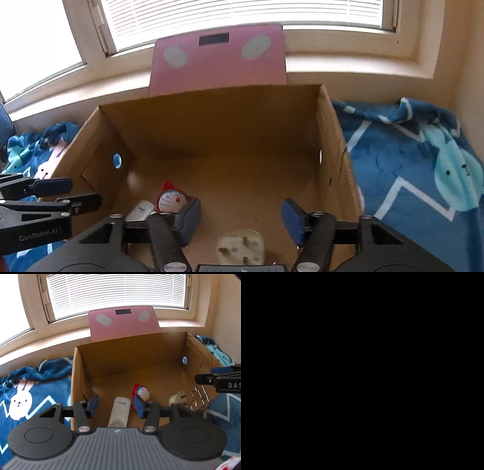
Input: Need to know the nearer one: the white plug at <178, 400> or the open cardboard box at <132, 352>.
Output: The white plug.
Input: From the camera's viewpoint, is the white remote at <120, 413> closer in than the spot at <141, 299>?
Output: Yes.
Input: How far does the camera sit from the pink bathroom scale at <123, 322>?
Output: 381 mm.
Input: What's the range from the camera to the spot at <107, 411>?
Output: 275 mm.
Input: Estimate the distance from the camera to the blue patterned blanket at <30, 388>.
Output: 343 mm.
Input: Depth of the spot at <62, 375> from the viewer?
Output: 371 mm.
